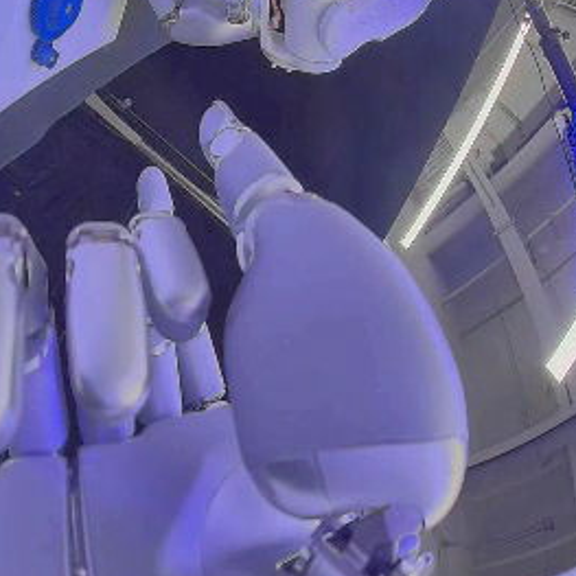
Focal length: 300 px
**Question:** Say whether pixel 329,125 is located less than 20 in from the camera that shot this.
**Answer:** Nope.

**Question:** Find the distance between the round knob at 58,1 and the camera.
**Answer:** Approximately 5.3 in.

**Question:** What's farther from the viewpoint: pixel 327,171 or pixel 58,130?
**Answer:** Pixel 327,171.

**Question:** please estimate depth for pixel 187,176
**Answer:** Approximately 38.8 in.

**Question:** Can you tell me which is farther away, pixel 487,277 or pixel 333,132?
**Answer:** Pixel 487,277.

